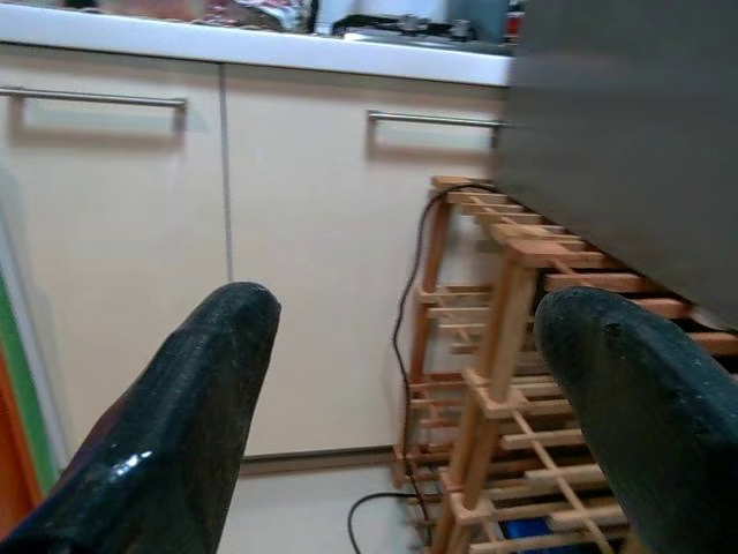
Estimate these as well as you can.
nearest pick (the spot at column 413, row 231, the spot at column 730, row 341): the spot at column 730, row 341
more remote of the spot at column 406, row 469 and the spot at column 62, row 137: the spot at column 406, row 469
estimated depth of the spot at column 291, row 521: 0.85 m
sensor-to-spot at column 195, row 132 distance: 0.61 m
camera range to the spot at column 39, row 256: 0.64 m
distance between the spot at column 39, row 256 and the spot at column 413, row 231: 0.52 m
